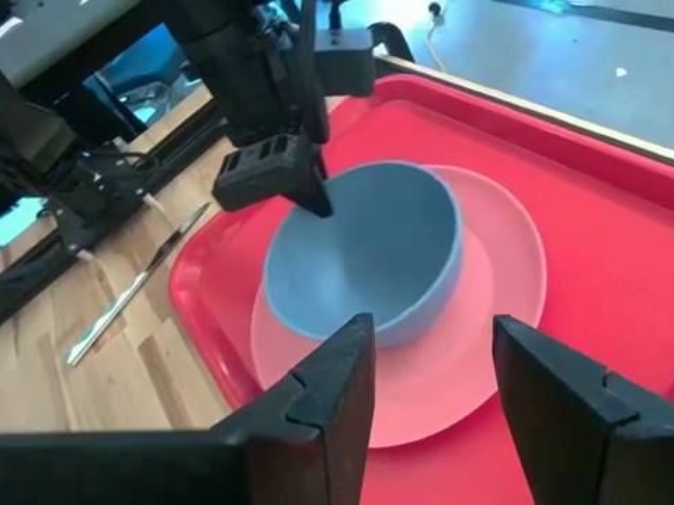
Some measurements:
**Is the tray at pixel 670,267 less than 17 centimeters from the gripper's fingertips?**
no

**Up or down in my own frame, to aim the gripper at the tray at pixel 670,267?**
down

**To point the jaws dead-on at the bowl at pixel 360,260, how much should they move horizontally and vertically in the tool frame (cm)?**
4.1 centimeters left, 8.0 centimeters down

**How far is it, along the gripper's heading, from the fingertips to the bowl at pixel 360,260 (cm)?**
around 25.5 centimeters

